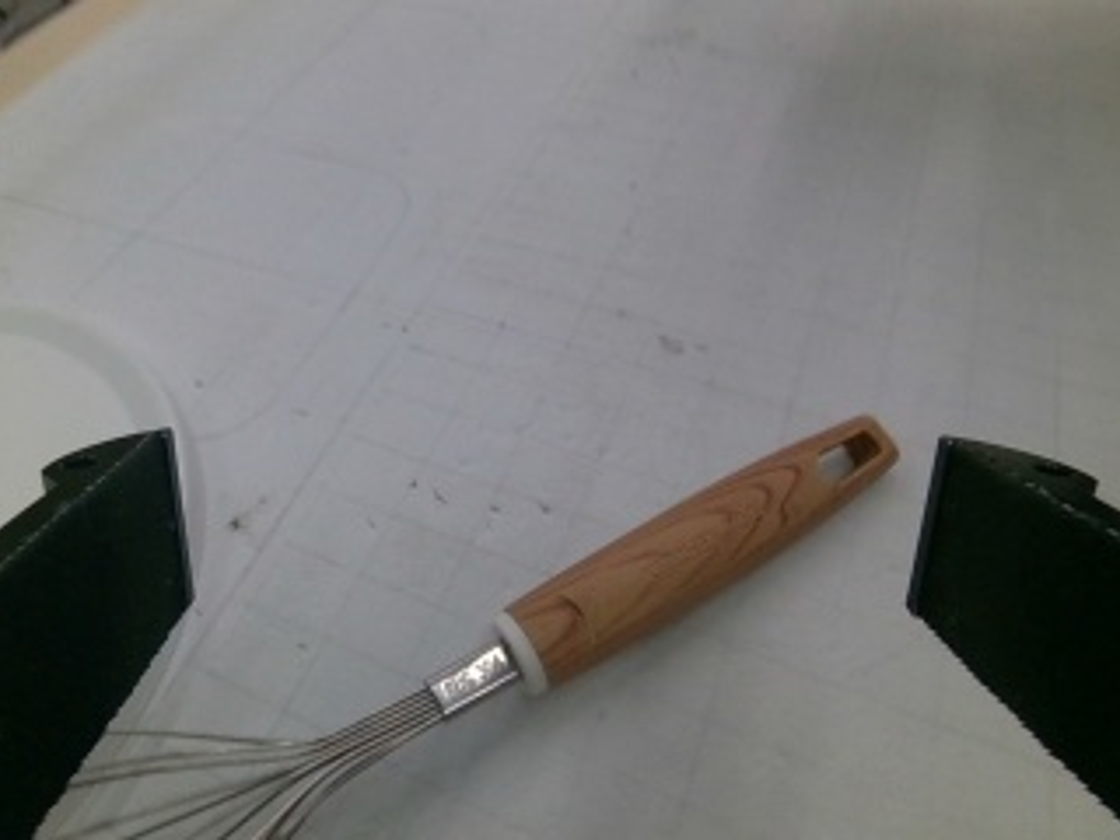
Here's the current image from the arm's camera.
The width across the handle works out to 2.3 centimeters.
